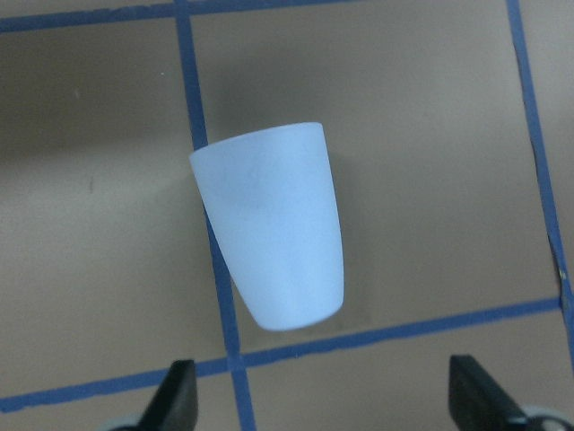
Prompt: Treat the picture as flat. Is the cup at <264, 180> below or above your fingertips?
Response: above

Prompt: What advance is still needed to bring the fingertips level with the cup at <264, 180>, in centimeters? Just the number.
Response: 5.9

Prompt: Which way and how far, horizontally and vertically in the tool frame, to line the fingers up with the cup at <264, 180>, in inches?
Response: 1.0 left, 2.8 up

